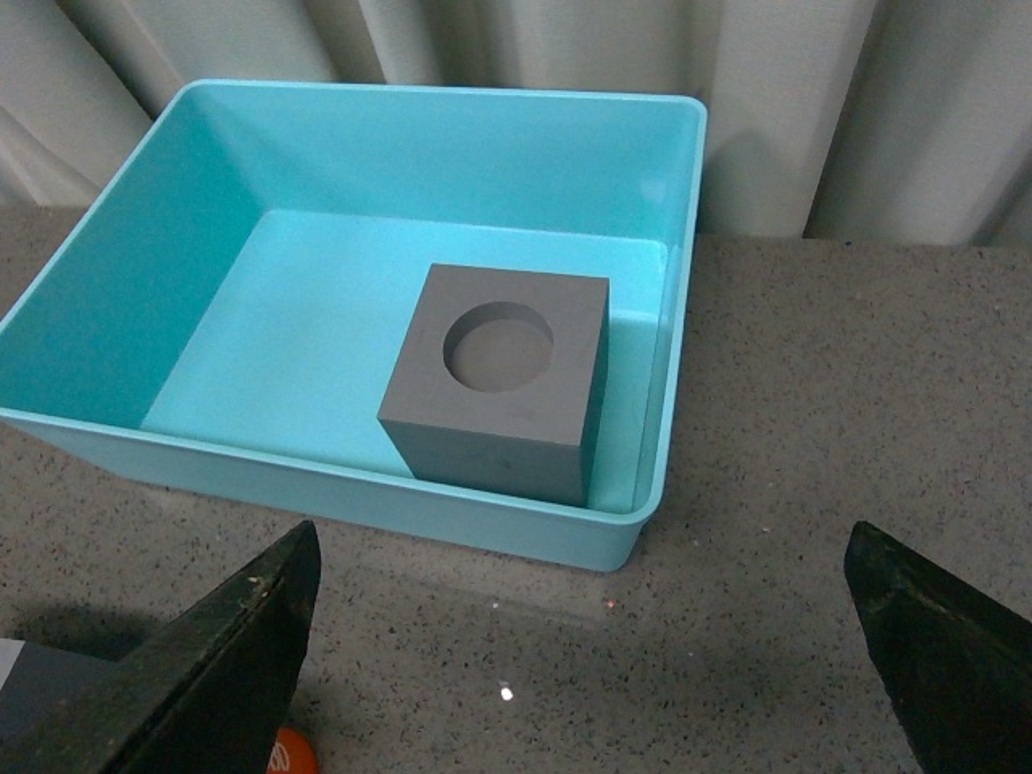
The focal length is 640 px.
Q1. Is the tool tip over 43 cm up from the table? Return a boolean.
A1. false

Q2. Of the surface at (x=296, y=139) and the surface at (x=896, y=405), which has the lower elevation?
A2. the surface at (x=896, y=405)

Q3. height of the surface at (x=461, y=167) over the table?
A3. 4.9 cm

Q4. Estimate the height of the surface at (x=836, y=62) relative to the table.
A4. 11.8 cm

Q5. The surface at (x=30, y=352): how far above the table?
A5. 8.3 cm

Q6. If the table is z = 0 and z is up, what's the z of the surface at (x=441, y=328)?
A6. 8.3 cm

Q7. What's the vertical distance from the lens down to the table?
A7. 31.8 cm

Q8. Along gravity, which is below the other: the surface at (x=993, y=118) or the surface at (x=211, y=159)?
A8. the surface at (x=211, y=159)

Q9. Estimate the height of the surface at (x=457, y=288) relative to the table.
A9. 8.3 cm

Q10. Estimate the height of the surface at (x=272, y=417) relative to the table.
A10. 0.0 cm

